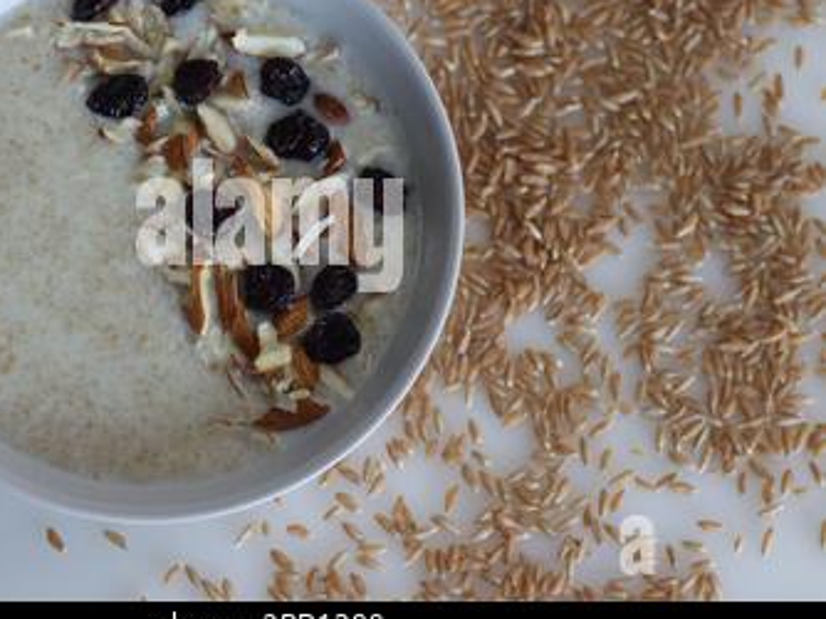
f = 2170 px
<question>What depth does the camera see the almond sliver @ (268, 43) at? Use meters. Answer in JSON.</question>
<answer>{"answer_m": 0.577}</answer>
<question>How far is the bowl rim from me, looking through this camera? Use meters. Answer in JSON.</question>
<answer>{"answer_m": 0.565}</answer>
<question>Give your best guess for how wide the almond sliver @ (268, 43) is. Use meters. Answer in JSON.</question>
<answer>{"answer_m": 0.006}</answer>
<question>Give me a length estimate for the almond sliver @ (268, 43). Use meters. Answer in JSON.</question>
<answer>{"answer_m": 0.019}</answer>
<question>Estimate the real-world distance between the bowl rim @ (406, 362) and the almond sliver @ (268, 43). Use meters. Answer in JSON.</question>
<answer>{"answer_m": 0.093}</answer>
